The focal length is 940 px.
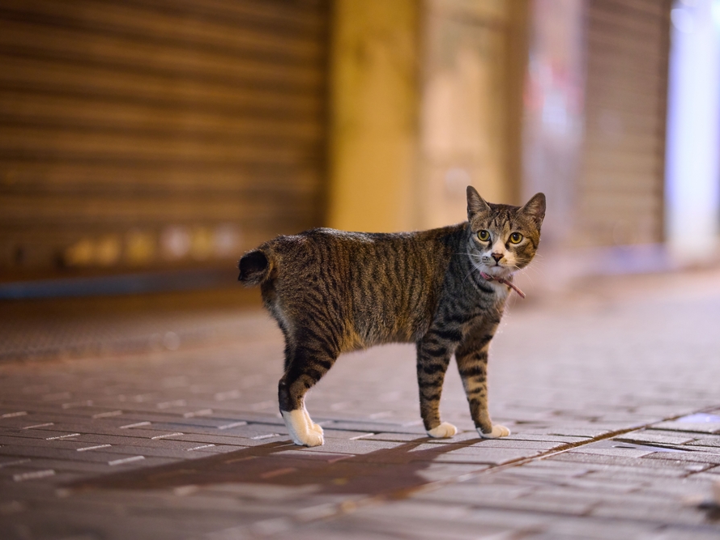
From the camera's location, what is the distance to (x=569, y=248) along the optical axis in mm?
13456

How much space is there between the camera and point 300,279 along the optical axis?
13.3 ft

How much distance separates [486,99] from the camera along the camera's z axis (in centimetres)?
1104

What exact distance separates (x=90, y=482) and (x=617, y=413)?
2.79 meters

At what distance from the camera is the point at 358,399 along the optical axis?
17.6 feet

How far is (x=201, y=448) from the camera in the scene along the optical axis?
391 cm

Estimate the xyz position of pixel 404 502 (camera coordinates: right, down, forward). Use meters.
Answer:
(0.14, 0.75, 3.05)

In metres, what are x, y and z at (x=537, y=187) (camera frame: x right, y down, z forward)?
(2.15, -1.00, 11.39)

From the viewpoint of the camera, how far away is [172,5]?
8.84 m

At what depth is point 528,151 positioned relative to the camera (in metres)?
11.2

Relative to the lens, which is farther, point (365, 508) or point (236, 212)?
point (236, 212)

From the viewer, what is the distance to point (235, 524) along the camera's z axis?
278cm

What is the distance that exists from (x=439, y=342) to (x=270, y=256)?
85 cm

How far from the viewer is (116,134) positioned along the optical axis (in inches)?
335

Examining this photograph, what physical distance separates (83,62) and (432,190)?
4094 millimetres

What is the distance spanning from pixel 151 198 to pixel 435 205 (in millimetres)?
3317

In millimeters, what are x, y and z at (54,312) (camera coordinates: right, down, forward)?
(-2664, 375, 8245)

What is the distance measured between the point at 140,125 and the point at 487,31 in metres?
4.44

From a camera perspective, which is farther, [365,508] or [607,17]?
[607,17]

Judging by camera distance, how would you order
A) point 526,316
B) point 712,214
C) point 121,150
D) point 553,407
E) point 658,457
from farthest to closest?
1. point 712,214
2. point 526,316
3. point 121,150
4. point 553,407
5. point 658,457

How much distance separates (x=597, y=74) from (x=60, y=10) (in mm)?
8595

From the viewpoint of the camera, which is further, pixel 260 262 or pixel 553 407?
pixel 553 407

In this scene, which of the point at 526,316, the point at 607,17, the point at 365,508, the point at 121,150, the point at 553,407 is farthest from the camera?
the point at 607,17
